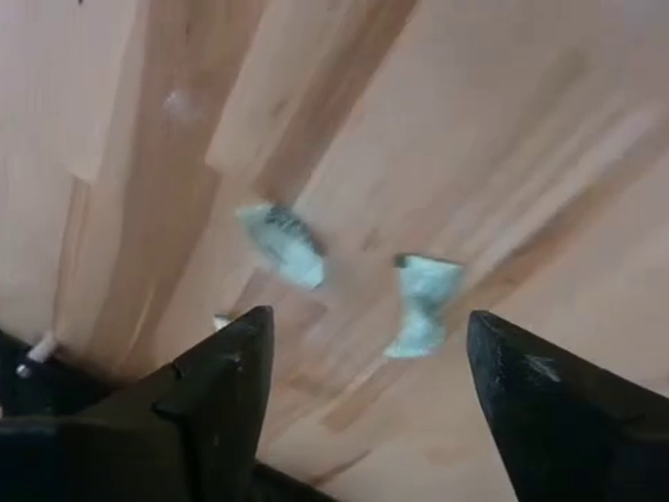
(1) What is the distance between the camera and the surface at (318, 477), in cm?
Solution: About 34.2 centimetres from the camera.
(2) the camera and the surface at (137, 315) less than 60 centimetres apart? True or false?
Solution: True
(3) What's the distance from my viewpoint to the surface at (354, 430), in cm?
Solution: Roughly 29.6 centimetres.
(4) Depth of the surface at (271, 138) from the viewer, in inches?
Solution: Approximately 7.4 inches.
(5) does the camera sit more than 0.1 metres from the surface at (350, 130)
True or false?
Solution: True
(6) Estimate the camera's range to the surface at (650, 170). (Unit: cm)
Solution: The depth is 16.3 centimetres.
